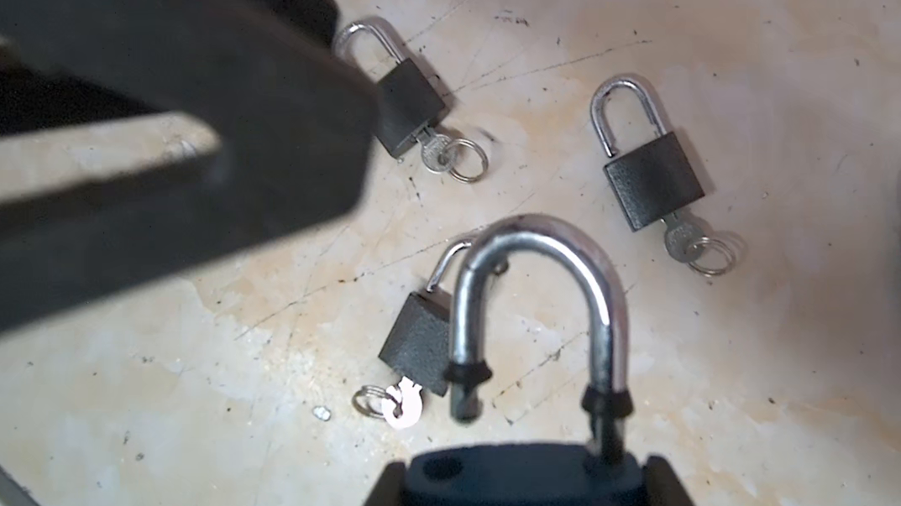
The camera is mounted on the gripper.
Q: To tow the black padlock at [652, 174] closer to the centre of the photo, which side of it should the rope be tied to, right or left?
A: left
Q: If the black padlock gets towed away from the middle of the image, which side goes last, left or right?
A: left
